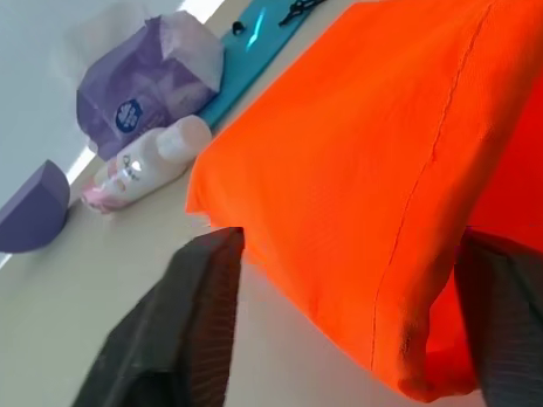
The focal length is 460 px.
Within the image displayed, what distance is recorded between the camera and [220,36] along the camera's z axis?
48.0cm

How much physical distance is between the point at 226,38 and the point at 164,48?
103 millimetres

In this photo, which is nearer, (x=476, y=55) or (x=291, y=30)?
(x=476, y=55)

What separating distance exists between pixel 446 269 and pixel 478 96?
3.3cm

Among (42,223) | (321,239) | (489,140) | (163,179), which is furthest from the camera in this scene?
(42,223)

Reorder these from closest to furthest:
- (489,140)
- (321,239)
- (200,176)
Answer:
(489,140) < (321,239) < (200,176)

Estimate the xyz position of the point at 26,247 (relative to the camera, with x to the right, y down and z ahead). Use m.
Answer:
(-0.253, 0.046, 0.495)

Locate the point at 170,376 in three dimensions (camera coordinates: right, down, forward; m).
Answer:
(-0.013, 0.022, 0.061)

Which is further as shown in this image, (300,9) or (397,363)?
(300,9)

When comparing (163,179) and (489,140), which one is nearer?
(489,140)

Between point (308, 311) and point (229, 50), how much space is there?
34.4 cm

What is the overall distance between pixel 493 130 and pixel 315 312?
0.233 ft

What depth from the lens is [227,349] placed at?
8.3cm

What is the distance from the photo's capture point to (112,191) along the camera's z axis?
0.363 metres

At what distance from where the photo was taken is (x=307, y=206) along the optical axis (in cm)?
13.5

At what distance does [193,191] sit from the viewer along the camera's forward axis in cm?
24.3

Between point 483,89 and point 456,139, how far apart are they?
11 millimetres

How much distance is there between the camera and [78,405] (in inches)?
2.47

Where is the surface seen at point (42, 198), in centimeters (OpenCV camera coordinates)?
(-22.6, -0.5, 47.4)

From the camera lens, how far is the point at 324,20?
1.052ft

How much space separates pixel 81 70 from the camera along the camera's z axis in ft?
1.360

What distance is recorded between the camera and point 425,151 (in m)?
0.091
